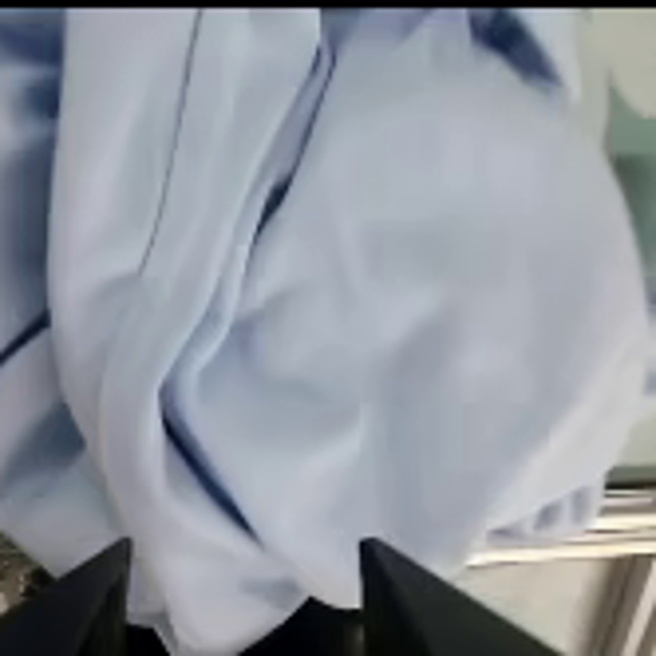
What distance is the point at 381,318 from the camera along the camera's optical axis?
340 mm

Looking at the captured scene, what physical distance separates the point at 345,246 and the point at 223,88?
0.073m

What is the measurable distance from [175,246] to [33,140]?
56mm

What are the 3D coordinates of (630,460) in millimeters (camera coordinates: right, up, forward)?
(171, -76, 531)

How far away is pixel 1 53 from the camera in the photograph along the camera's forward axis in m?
0.270

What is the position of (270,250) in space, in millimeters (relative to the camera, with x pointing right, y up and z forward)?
(-20, 27, 320)

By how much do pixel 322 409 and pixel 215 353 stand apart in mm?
49

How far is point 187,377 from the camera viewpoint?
12.53 inches

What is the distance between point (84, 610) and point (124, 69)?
0.173 meters

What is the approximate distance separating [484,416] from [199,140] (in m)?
0.162

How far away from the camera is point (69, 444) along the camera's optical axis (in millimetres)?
335

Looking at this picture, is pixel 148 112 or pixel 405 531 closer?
pixel 148 112

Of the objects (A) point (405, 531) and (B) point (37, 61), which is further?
(A) point (405, 531)

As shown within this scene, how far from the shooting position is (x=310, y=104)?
0.295 m

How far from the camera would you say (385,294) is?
0.336 m

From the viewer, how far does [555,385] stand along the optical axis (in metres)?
0.367

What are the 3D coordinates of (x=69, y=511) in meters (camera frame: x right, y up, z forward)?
(-0.101, -0.072, 0.344)

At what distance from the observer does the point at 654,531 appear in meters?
0.541

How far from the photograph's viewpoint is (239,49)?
0.912 ft

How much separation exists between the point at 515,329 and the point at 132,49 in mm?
176
